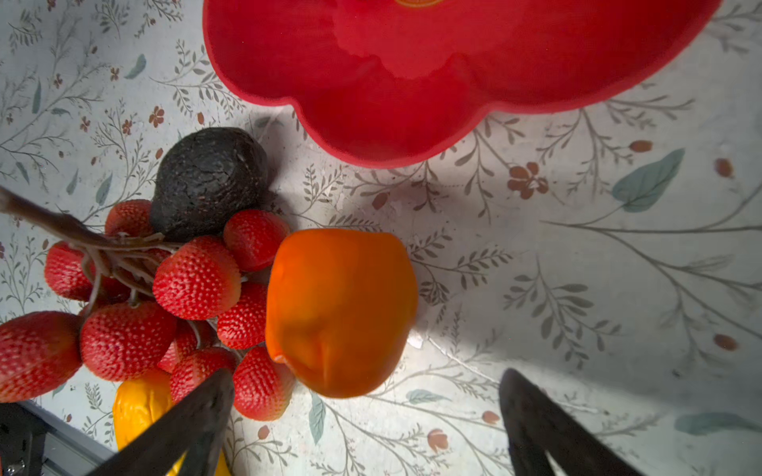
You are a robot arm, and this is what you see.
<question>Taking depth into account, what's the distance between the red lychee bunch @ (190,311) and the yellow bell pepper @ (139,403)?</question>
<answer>9.2cm</answer>
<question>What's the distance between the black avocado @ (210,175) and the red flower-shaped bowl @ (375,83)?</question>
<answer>10.4cm</answer>
